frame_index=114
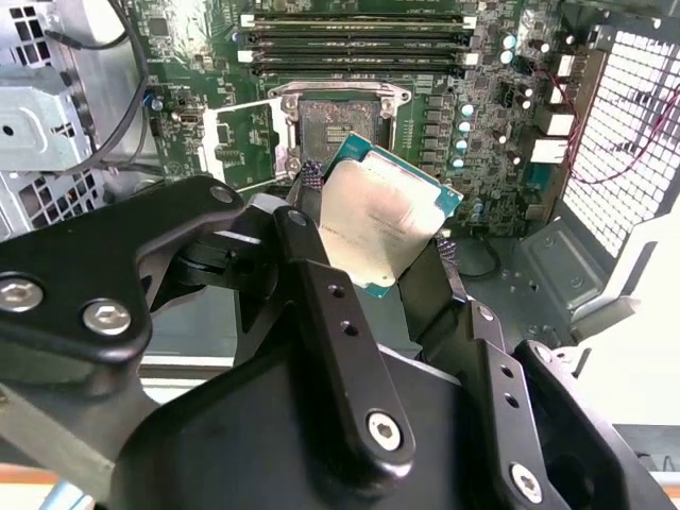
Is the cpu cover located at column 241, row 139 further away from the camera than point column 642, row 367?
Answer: Yep
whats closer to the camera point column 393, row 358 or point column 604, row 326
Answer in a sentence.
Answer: The nearer to the camera, of point column 393, row 358 and point column 604, row 326, is point column 393, row 358.
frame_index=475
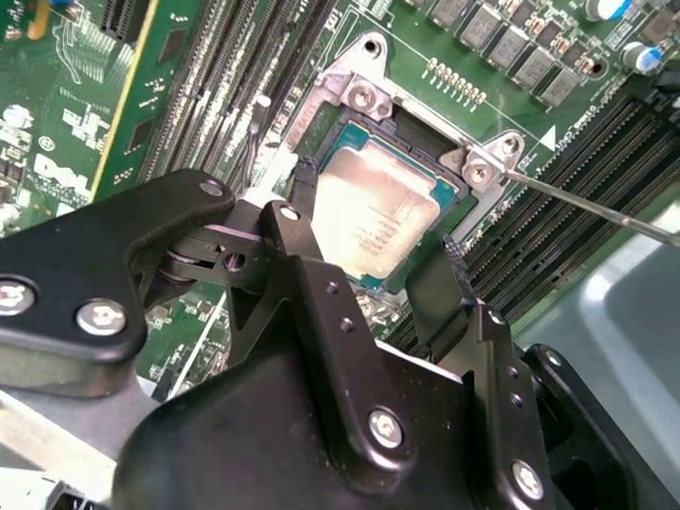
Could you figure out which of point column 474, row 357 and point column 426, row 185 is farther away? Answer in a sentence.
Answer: Of the two, point column 474, row 357 and point column 426, row 185, the farther is point column 426, row 185.
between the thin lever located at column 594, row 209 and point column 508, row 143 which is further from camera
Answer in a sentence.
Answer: Checking the thin lever located at column 594, row 209 against point column 508, row 143, the farther from the camera turns out to be point column 508, row 143.
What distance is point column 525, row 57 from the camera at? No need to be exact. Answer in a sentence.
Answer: Measured from the camera, point column 525, row 57 is 12 cm away.
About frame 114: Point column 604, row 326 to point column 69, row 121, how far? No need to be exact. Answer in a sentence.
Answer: From point column 604, row 326 to point column 69, row 121 it is 32 cm.
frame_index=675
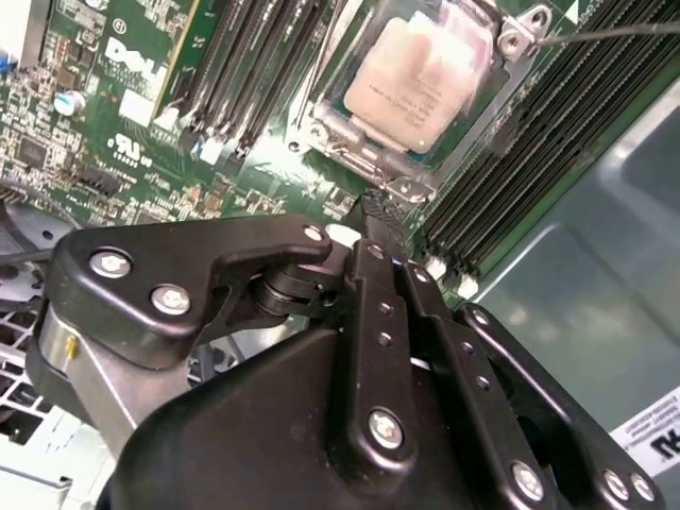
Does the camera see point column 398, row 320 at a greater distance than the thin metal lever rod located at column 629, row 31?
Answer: Nope
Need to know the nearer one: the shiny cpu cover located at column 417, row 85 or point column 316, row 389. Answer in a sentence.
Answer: In this photo, of the shiny cpu cover located at column 417, row 85 and point column 316, row 389, the one closer to the camera is point column 316, row 389.
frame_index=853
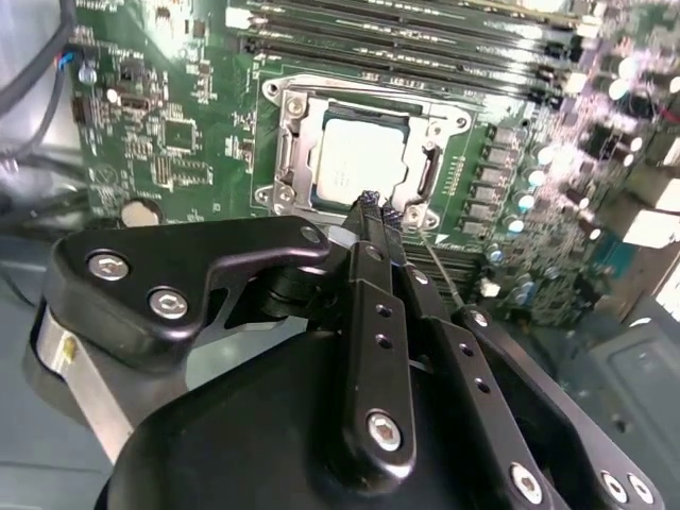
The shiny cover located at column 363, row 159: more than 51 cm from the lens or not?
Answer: Nope
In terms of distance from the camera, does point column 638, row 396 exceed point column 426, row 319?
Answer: Yep
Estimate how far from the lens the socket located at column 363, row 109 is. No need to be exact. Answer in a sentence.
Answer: The depth of the socket located at column 363, row 109 is 20 cm.
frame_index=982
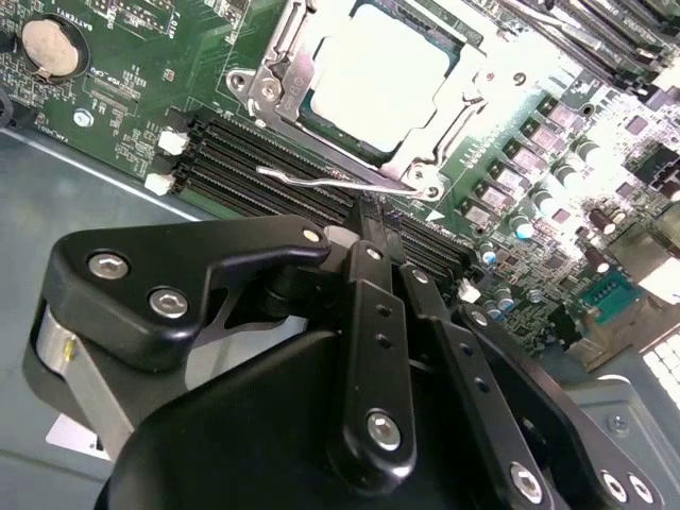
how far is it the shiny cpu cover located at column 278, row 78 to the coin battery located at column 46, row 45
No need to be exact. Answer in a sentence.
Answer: The distance from the shiny cpu cover located at column 278, row 78 to the coin battery located at column 46, row 45 is 9 cm.
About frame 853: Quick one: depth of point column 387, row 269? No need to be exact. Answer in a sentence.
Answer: From the lens, point column 387, row 269 is about 12 cm away.
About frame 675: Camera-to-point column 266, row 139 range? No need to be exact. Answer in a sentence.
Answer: In camera coordinates, point column 266, row 139 has a depth of 19 cm.
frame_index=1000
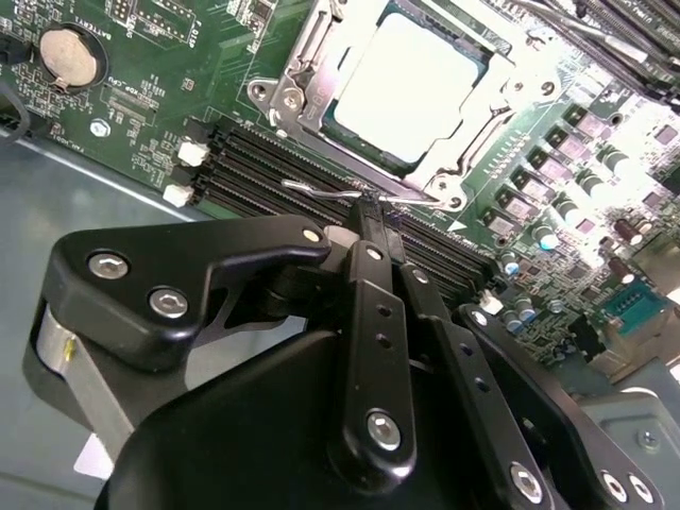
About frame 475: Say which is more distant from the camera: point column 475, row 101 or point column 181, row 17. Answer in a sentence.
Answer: Of the pair point column 475, row 101 and point column 181, row 17, the one farther out is point column 475, row 101.
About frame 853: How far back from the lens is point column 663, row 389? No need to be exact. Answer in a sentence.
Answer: The camera sees point column 663, row 389 at a depth of 19 cm.
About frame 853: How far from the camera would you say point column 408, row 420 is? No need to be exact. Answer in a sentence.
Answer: Point column 408, row 420 is at a depth of 7 cm.
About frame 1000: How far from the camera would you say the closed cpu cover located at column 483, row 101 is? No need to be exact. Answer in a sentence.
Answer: Relative to the camera, the closed cpu cover located at column 483, row 101 sits at a depth of 16 cm.
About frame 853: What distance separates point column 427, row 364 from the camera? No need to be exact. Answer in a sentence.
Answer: Point column 427, row 364 appears at a camera distance of 9 cm.
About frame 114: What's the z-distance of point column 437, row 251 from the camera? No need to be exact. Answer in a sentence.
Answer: The distance from the camera to point column 437, row 251 is 14 cm.
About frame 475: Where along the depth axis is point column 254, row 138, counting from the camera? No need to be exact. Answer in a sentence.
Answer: Looking through the camera, point column 254, row 138 is about 14 cm away.
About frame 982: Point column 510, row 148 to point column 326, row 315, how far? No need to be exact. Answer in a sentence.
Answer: Point column 510, row 148 and point column 326, row 315 sit about 12 cm from each other.
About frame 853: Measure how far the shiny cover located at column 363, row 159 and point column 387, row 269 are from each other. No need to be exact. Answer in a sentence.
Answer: The estimated distance from point column 387, row 269 to the shiny cover located at column 363, row 159 is 11 cm.
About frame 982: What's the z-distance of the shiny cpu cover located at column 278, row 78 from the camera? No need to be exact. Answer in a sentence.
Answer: The shiny cpu cover located at column 278, row 78 sits 16 cm from the camera.
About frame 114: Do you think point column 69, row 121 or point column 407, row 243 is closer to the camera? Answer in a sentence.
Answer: The nearer to the camera, of point column 69, row 121 and point column 407, row 243, is point column 407, row 243.
